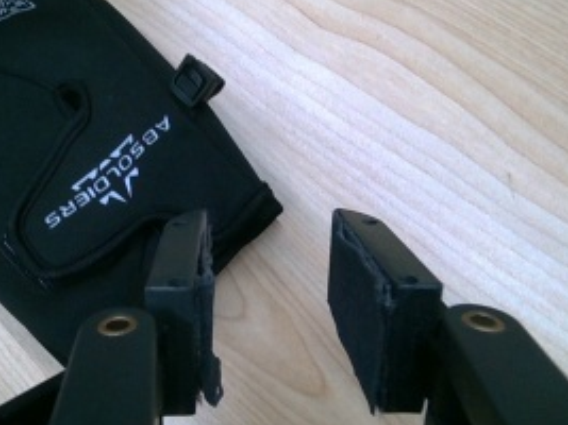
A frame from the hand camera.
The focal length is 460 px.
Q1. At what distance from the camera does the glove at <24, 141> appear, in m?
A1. Estimated at 0.147 m.

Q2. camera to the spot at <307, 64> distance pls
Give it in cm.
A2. I'd estimate 19.2 cm.

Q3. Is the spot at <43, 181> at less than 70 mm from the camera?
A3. nope

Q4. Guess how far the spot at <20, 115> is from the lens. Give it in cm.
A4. Around 15.0 cm.

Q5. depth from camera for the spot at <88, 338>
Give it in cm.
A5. The depth is 6.2 cm.

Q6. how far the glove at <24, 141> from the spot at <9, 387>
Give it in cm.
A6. Just about 8.6 cm.

